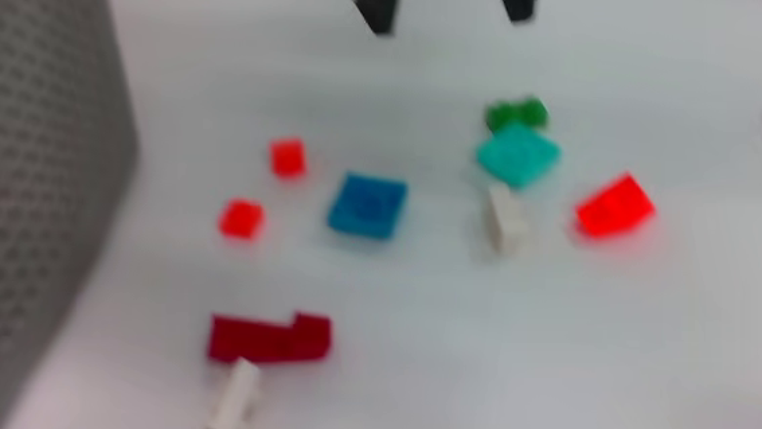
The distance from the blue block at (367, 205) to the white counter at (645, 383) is 148 millimetres.
